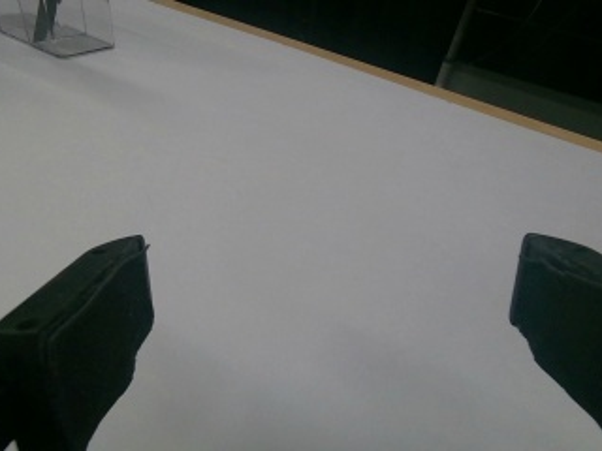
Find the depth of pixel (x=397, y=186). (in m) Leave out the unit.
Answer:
0.276
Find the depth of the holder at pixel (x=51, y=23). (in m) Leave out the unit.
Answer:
0.344
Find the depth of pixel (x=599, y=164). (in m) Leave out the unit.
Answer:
0.357
